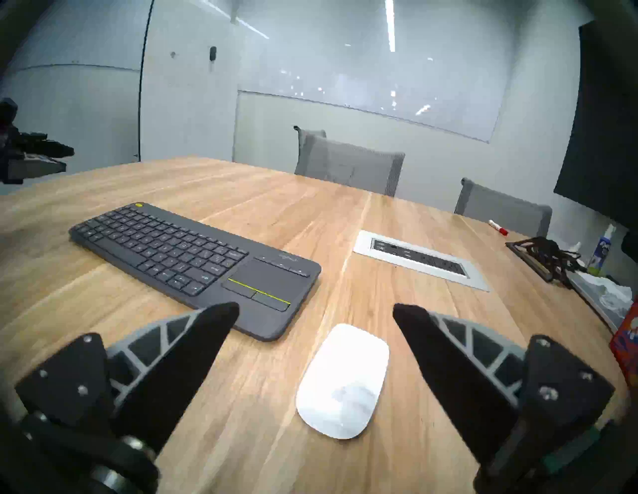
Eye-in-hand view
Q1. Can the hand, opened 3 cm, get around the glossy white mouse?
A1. no

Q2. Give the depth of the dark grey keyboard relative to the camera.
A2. The photo places the dark grey keyboard at a depth of 28.1 cm.

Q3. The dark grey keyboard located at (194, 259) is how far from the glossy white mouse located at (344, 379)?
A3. From the glossy white mouse to the dark grey keyboard it is 21.4 cm.

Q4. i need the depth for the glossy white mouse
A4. The distance between the lens and the glossy white mouse is 17.7 cm.

